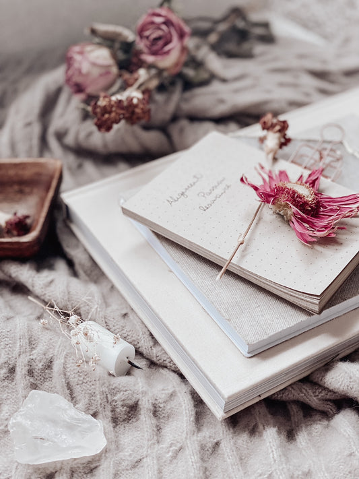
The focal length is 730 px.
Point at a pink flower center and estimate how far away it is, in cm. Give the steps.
Position in the image: (295, 199)
Opposite edges: (274, 197), (318, 202)
Span in the image = √((318 - 274)² + (202 - 197)²) = 44 px
True span ≈ 2.9 cm
Depth = focal length · true span / span in the image = 730 · 2.9 / 44 = 48.1 cm
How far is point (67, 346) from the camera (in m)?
0.472
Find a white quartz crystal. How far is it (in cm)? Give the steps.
Position in the image: (53, 430)
Opposite edges: (9, 424), (105, 438)
Span in the image = √((105 - 9)² + (438 - 424)²) = 97 px
True span ≈ 5.8 cm
Depth = focal length · true span / span in the image = 730 · 5.8 / 97 = 43.6 cm
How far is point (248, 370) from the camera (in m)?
0.438
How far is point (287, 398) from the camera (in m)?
0.461
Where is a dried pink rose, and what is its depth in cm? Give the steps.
Position in the image: (163, 39)
Opposite edges: (153, 9), (173, 74)
Span in the image = √((173 - 153)² + (74 - 9)²) = 68 px
True span ≈ 5.9 cm
Depth = focal length · true span / span in the image = 730 · 5.9 / 68 = 63.3 cm
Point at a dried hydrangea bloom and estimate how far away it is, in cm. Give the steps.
Position in the image: (120, 109)
Opposite edges: (93, 115), (149, 102)
Span in the image = √((149 - 93)² + (115 - 102)²) = 57 px
True span ≈ 4.4 cm
Depth = focal length · true span / span in the image = 730 · 4.4 / 57 = 56.4 cm
